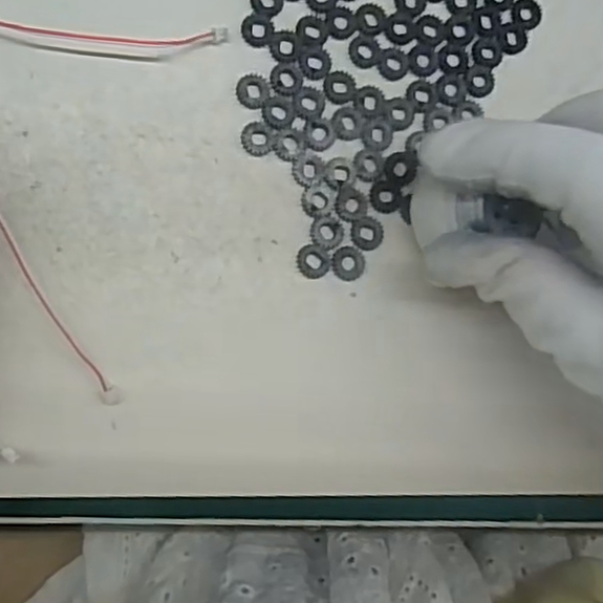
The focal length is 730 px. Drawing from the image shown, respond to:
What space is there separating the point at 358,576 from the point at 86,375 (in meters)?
0.154

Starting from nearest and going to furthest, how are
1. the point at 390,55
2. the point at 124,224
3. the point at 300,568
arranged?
the point at 124,224 → the point at 390,55 → the point at 300,568

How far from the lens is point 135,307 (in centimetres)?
21.2

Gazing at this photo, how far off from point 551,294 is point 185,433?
0.110m

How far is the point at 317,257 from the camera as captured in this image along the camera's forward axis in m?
0.227

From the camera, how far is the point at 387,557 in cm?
32.0

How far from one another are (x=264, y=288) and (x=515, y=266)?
71 millimetres

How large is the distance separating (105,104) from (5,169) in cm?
3.6

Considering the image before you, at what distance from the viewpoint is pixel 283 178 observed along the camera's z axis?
0.227 m

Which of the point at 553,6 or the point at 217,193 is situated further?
the point at 553,6

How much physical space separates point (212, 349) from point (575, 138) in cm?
11.4

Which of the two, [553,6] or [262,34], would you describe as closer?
[262,34]

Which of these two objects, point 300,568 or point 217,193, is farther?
point 300,568

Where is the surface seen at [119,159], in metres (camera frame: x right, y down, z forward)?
(-0.056, -0.043, 0.213)

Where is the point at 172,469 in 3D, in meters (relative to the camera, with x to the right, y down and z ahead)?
(-0.040, 0.050, 0.221)

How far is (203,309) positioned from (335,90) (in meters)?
0.081

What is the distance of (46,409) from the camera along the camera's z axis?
0.203 metres

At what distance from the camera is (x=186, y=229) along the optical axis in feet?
0.713

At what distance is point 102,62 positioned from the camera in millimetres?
210

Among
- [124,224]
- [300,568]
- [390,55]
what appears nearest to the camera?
[124,224]

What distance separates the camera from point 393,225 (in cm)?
23.6

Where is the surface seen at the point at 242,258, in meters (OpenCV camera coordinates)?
(-0.019, -0.014, 0.221)

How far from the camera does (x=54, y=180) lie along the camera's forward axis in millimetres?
208
